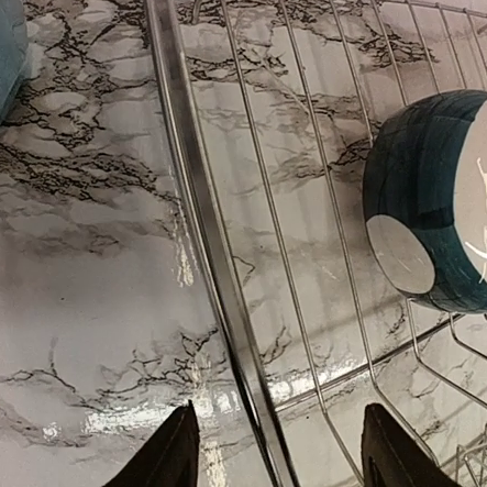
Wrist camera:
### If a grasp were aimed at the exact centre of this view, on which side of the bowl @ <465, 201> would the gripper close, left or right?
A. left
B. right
A

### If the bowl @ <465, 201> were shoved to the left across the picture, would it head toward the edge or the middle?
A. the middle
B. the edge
A

